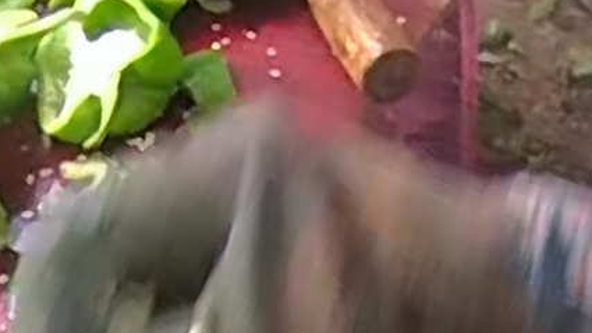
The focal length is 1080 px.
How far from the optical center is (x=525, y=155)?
956mm

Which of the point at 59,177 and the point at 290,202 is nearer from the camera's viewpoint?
the point at 290,202

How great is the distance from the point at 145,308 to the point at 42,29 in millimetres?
296

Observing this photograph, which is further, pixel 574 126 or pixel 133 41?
pixel 574 126

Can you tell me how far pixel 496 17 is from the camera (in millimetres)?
1073

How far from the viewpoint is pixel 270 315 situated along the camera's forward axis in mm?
212

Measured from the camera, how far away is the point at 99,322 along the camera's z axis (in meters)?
0.22

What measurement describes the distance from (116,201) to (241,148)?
0.090 feet

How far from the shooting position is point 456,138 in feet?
1.98

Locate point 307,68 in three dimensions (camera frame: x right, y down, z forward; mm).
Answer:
(5, -47, 518)

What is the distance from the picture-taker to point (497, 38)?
3.410 ft

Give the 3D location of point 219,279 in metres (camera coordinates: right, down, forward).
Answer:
(-0.015, 0.022, 0.211)

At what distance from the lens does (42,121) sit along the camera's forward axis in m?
0.49

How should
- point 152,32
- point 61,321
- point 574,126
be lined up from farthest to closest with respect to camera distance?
point 574,126 → point 152,32 → point 61,321

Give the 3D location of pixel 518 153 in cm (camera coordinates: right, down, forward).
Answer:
(19.5, -1.1, 95.1)

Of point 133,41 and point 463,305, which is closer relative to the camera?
point 463,305

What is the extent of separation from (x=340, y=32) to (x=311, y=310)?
29.7cm

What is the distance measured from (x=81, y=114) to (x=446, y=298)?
281 millimetres

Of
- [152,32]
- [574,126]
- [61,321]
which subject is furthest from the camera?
[574,126]

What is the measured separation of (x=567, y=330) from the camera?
0.23m

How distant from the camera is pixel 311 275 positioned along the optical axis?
0.22 meters

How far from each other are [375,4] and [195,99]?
94 mm

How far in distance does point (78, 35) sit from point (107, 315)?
31.5cm
